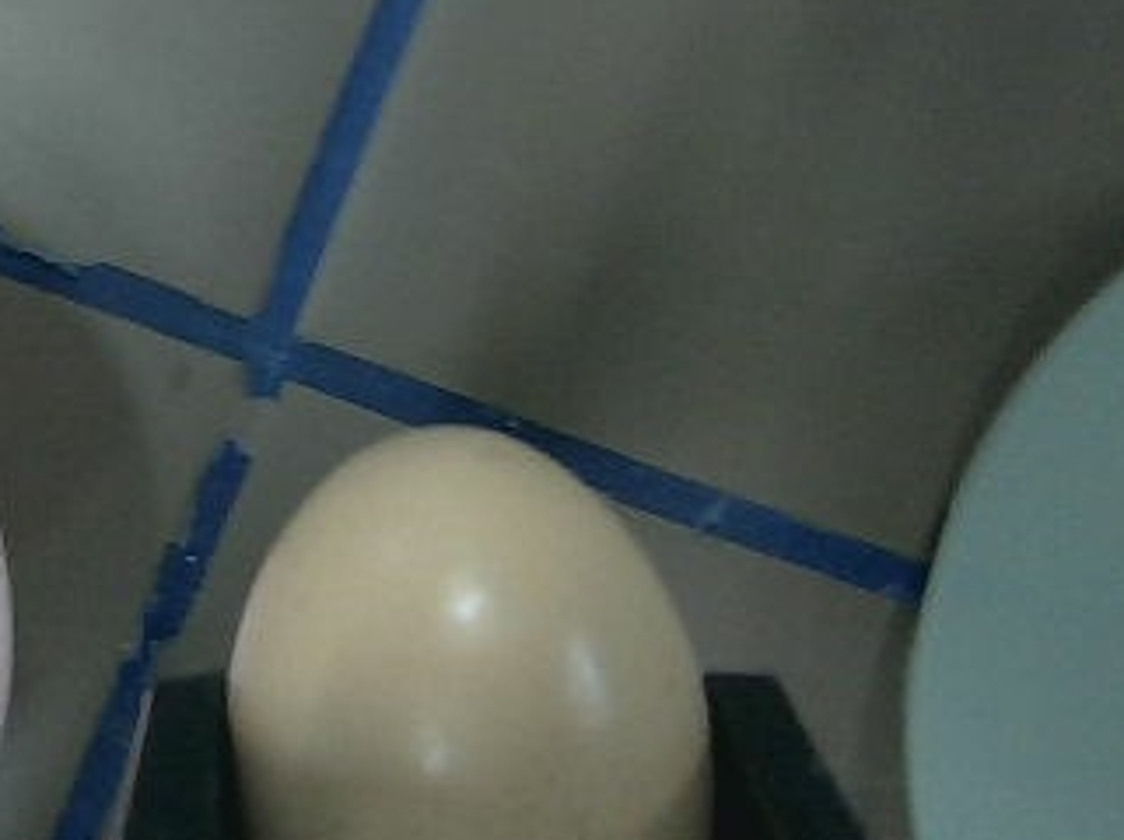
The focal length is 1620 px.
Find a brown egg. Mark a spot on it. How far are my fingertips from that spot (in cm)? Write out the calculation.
Where the fingertips would meet: pixel (460, 779), depth ≈ 16.0 cm
Brown egg: pixel (470, 719), depth ≈ 13.3 cm
Forward = object depth - fingertip depth = 13.3 - 16.0 = -2.7 cm
Right of the fingertips ≈ -0.1 cm
Down from the fingertips ≈ -1.5 cm
Straight-line distance = sqrt(forward^2 + right^2 + down^2) = sqrt((-2.7)^2 + (-0.1)^2 + (-1.5)^2) = 3.1 cm
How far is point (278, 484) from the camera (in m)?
0.351
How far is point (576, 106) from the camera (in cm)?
34.9
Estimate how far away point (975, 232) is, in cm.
35.5
